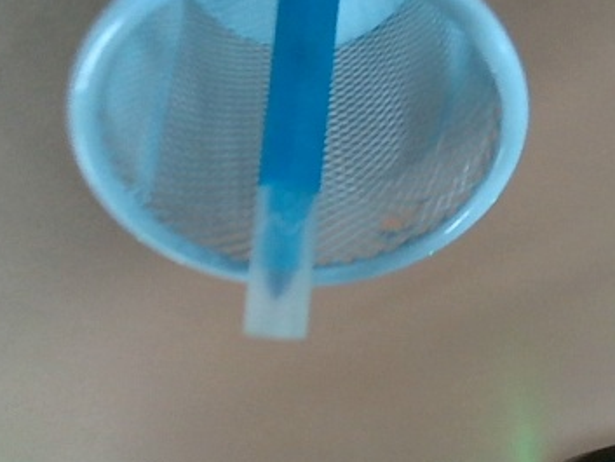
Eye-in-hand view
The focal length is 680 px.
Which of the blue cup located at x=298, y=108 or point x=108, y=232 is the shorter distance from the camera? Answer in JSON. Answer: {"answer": "blue cup located at x=298, y=108"}
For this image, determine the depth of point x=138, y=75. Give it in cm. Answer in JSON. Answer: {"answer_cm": 16}
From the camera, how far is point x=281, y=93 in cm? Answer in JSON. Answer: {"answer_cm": 16}
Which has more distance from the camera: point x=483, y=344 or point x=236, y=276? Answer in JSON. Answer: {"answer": "point x=483, y=344"}
